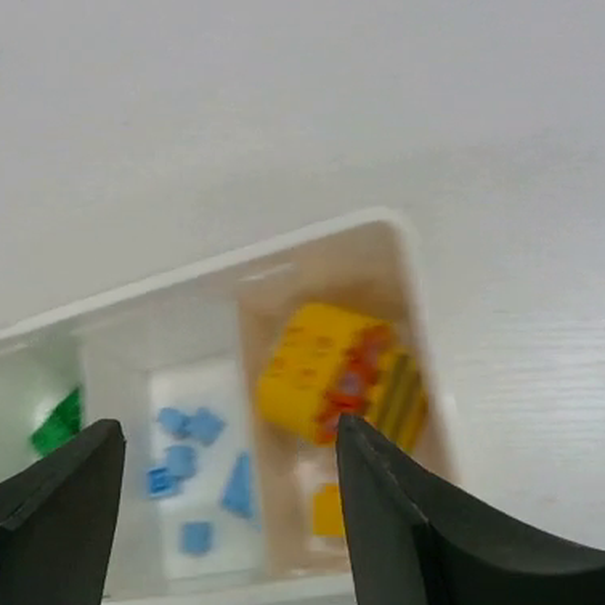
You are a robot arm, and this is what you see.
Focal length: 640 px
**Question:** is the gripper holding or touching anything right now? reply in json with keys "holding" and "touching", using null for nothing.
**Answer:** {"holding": null, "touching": null}

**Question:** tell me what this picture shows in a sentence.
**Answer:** a blurry view from above of two dark gripper fingers over a white divided bin on a pale surface, with a green piece, several blue pieces and some yellow and red pieces in separate sections.

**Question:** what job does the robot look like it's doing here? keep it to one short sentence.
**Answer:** it seems to be sorting small colored pieces into a divided bin.

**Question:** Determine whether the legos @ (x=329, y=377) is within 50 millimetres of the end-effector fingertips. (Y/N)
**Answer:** N.

